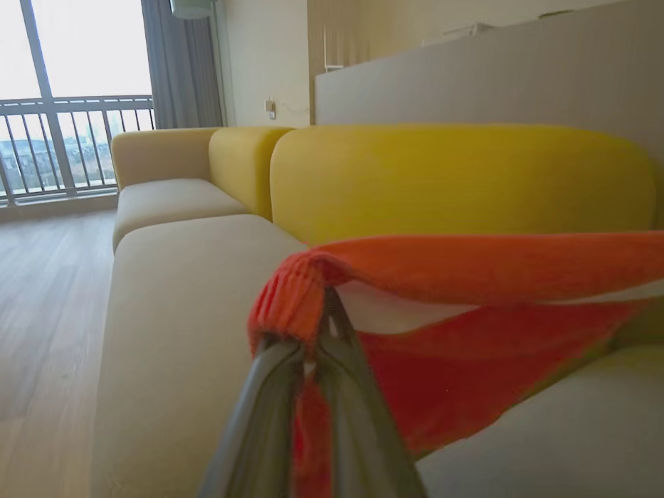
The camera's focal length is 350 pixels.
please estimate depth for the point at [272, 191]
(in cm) The point at [272, 191] sits about 141.0 cm away.
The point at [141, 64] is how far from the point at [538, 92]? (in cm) Straight line: 340.8 cm.
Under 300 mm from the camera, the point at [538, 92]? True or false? false
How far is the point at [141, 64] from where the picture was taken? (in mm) About 3055 mm.
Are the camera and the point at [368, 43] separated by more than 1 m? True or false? true
